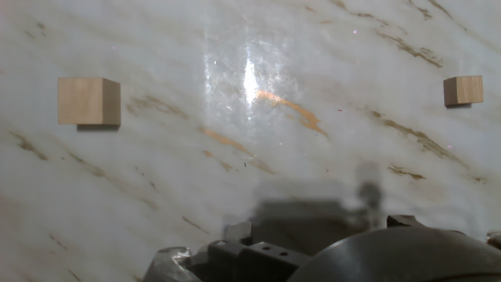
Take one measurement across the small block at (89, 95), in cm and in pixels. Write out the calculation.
Physical size: about 4.9 cm
Edges: (89, 77), (89, 124)
Size in the image = 124 - 77 = 47 px
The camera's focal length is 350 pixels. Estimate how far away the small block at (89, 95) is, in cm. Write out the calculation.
Distance from the camera = focal length * physical size / size in the image = 350 * 4.9 / 47 = 36.5 cm
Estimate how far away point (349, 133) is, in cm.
42.7
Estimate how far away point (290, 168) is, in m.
0.428
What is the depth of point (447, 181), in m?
0.428
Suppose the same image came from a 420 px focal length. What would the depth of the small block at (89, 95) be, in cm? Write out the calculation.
Distance from the camera = focal length * physical size / size in the image = 420 * 4.9 / 47 = 43.8 cm
